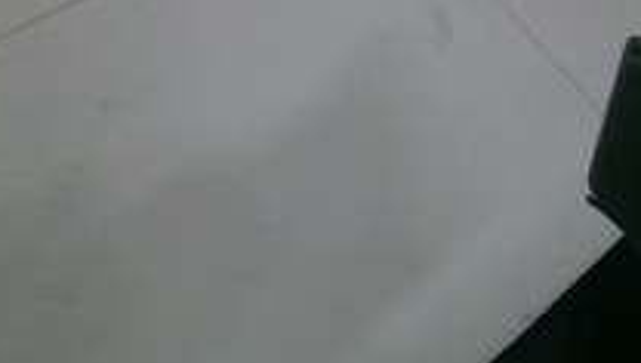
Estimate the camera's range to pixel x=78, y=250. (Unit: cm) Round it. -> 12 cm or so.
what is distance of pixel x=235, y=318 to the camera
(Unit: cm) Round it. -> It's 12 cm away.
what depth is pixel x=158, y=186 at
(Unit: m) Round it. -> Looks like 0.12 m.
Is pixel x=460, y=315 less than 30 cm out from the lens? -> Yes.
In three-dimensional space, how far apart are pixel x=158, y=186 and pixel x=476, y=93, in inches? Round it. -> Close to 3 in.
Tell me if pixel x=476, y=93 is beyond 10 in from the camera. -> No.
